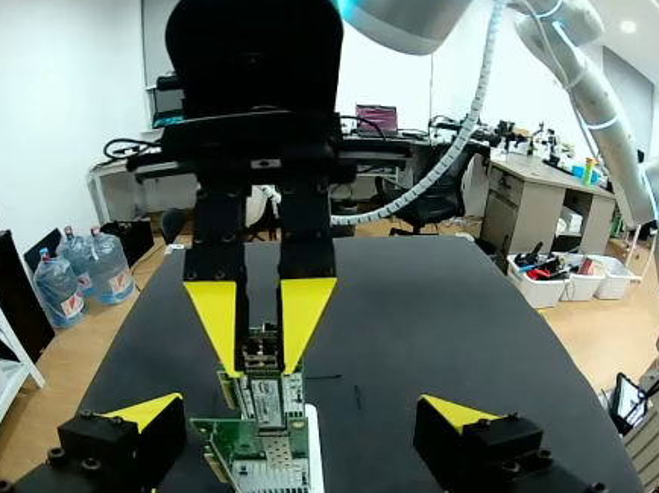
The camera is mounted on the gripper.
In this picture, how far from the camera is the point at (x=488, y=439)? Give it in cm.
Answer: 6.1 centimetres
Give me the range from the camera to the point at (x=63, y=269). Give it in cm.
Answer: 137.3 centimetres
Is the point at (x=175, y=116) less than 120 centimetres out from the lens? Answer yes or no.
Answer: no
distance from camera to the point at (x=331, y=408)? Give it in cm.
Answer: 31.1 centimetres
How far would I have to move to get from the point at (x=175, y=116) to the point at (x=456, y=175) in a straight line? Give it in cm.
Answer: 271.3 centimetres
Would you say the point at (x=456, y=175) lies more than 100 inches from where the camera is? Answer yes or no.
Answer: no
